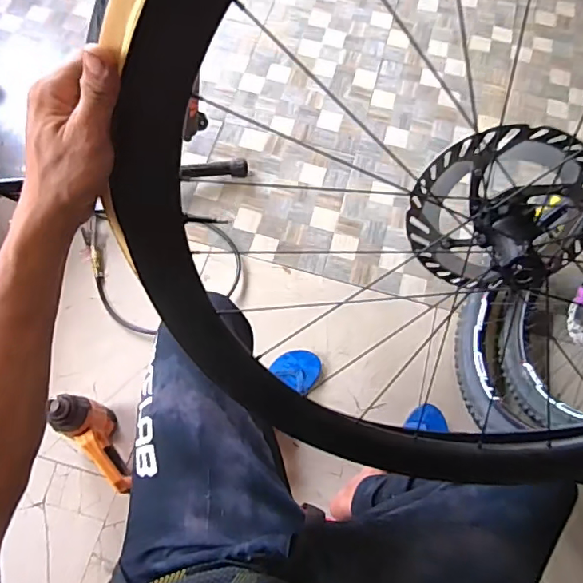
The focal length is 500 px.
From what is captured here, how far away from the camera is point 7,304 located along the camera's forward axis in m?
0.36

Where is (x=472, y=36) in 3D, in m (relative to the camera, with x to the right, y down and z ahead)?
(0.587, -0.828, 1.637)

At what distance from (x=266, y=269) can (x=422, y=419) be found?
0.52 meters

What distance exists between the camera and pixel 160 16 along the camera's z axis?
30.9 centimetres

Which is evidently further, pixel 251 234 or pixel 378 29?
pixel 378 29

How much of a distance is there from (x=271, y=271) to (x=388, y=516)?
76.0 cm

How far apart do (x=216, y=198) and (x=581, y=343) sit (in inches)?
36.45

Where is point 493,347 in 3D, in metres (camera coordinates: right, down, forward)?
(0.487, 0.134, 1.218)

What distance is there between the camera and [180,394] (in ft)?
2.05

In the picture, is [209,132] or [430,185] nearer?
[430,185]

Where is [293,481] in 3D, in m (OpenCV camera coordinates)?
(0.004, 0.420, 1.111)

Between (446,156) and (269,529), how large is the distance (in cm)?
44.1

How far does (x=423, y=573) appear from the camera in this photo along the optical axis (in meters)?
0.57

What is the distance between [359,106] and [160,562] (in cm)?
134.8

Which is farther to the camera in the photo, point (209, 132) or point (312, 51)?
point (312, 51)

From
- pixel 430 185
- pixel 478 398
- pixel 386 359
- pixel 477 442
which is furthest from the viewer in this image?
pixel 386 359

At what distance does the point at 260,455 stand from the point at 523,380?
2.302 ft

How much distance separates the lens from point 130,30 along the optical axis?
0.32m

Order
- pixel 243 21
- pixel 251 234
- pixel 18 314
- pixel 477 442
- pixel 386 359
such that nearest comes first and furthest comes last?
pixel 18 314 → pixel 477 442 → pixel 386 359 → pixel 251 234 → pixel 243 21

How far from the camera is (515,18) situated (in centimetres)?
172.5

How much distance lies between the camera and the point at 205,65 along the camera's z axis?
60.66 inches

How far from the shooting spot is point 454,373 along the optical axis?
3.805 ft

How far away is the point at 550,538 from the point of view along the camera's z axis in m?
0.63
